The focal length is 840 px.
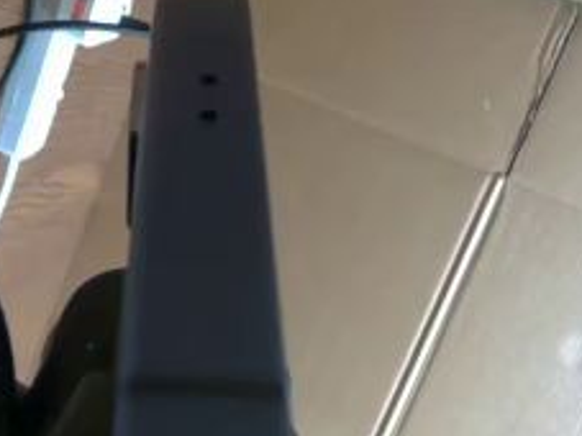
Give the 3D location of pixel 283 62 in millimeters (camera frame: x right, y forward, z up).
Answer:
(-11, 997, 186)

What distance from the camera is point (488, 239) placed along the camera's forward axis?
102.3cm

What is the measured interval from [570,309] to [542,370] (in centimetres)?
7.9

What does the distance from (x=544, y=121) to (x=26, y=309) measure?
24.42 inches

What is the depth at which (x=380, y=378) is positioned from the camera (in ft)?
3.470

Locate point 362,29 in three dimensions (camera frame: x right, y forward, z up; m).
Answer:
(0.082, 0.989, 0.222)

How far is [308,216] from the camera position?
102.8 centimetres

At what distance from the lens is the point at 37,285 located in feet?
2.972

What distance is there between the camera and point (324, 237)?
1.031m

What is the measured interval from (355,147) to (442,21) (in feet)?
0.577

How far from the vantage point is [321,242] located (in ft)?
3.387

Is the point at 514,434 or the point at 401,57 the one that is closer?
the point at 401,57

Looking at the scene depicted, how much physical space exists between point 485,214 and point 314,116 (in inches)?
8.89

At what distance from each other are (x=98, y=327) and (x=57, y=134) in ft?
1.824

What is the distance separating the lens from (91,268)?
103.9 centimetres

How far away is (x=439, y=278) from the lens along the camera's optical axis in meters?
1.033

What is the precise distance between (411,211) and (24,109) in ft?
1.823

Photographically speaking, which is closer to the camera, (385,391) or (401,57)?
(401,57)

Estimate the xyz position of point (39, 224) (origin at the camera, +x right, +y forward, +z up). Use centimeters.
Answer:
(-25.2, 81.3, -0.8)

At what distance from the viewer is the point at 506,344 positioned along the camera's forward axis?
104.3cm
